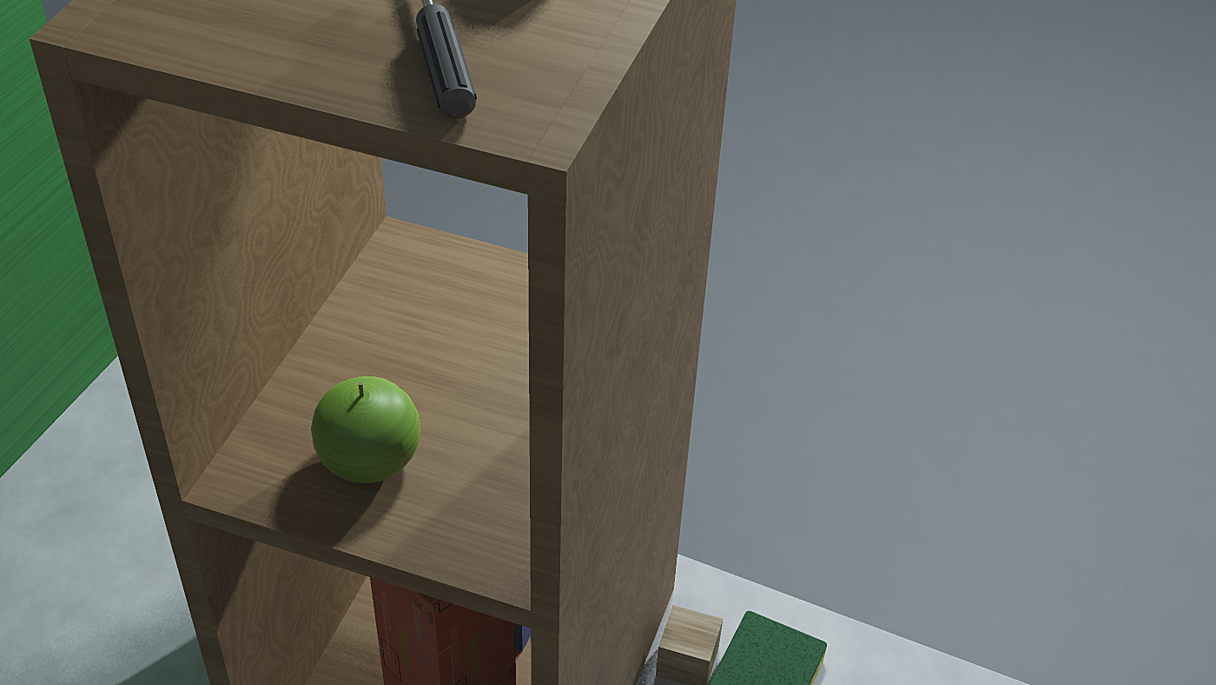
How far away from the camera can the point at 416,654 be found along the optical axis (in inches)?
40.58

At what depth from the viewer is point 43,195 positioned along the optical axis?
1.257 m

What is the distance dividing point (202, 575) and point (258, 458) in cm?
8.9

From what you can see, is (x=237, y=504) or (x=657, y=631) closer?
(x=237, y=504)

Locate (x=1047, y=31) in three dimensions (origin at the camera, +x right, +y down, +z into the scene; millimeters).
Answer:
(991, -701, 3409)

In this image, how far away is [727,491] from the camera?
243.0cm

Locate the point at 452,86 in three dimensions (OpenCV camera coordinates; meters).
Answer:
(-0.064, -0.106, 0.628)

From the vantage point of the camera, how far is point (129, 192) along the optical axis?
0.748 m

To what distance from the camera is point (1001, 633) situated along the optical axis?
7.393 feet

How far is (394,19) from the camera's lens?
27.17 inches

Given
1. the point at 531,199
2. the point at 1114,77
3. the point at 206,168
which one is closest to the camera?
the point at 531,199

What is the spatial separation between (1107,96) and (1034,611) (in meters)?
1.404

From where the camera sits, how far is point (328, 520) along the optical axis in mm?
882

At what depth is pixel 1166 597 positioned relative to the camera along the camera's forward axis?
230.9 cm

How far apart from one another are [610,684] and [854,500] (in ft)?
4.637

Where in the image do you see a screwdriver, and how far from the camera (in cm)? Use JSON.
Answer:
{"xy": [445, 61], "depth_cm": 64.1}

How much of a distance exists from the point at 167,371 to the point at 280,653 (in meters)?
0.342
